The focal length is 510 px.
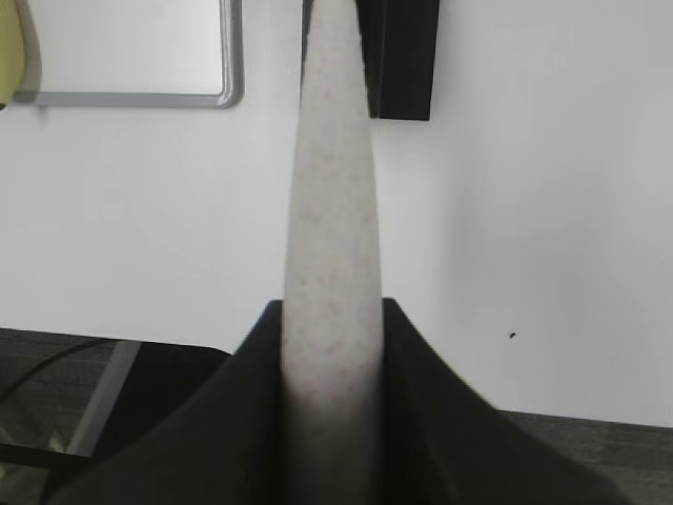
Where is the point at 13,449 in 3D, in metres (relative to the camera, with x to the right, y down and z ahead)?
(-0.331, 0.220, 0.528)

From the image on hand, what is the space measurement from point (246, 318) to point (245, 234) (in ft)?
0.194

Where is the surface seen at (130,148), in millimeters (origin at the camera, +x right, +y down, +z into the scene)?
(-132, -53, 329)

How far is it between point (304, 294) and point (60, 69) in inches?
11.91

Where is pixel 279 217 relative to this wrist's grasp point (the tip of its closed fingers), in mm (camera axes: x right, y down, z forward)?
(-37, -36, 210)

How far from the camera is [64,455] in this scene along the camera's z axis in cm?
53.2

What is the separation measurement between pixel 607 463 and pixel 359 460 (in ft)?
4.468

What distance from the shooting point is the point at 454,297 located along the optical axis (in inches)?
13.14

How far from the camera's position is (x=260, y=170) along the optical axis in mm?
325

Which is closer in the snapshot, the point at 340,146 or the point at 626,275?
the point at 340,146

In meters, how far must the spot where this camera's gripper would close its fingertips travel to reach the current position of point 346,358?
0.036

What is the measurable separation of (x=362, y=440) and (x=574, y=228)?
0.899ft

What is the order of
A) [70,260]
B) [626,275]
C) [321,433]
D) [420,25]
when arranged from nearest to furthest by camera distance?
[321,433] → [420,25] → [626,275] → [70,260]

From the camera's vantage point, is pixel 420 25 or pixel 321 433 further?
pixel 420 25

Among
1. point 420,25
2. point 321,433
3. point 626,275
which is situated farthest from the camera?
point 626,275

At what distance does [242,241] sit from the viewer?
0.337 m

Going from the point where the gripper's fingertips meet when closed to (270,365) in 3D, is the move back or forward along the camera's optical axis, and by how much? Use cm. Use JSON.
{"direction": "back", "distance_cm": 3.3}

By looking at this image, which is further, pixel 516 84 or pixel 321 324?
pixel 516 84

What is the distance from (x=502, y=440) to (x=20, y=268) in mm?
376

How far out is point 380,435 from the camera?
87mm

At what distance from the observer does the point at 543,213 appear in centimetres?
31.6

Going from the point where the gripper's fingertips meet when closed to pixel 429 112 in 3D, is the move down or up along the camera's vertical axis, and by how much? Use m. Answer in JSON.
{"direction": "up", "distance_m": 0.097}

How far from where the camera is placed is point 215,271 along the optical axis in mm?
344

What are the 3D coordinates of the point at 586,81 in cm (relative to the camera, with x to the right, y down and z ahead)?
(14.1, -8.6, 29.5)

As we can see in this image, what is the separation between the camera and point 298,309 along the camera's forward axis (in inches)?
3.42

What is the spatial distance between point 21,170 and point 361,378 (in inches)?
13.23

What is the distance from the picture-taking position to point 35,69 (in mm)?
318
